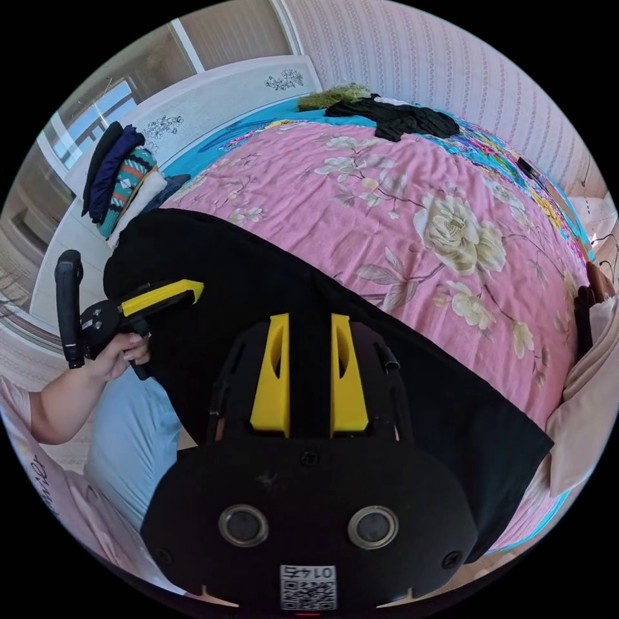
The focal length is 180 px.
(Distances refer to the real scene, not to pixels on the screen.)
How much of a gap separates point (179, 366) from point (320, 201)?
39.5cm

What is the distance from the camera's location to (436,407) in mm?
163

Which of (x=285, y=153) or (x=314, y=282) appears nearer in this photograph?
(x=314, y=282)

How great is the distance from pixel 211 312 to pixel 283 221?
0.210 meters

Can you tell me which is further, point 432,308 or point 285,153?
point 285,153

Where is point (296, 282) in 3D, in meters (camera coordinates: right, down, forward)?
(-0.019, -0.045, 0.250)

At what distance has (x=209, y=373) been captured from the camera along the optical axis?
22.3cm

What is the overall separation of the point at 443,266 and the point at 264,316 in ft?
0.926

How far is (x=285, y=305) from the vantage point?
0.239 m

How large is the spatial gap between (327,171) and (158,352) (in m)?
0.524

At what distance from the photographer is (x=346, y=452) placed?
0.146 ft

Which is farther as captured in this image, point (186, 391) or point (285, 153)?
point (285, 153)

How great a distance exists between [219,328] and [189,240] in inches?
8.61

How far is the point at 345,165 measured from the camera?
35.7 cm

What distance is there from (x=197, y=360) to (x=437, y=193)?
564 millimetres

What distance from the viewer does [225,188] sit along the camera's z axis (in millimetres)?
398

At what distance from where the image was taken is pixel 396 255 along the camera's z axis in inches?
9.89

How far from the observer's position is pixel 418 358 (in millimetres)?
185

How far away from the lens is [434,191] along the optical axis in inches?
11.22

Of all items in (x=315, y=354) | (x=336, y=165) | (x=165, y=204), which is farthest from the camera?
(x=165, y=204)

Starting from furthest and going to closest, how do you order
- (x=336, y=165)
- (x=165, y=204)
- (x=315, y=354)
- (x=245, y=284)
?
(x=165, y=204)
(x=336, y=165)
(x=245, y=284)
(x=315, y=354)

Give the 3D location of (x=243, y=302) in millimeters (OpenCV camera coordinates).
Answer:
(-96, -19, 249)

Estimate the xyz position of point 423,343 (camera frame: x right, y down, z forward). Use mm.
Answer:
(138, 34, 190)
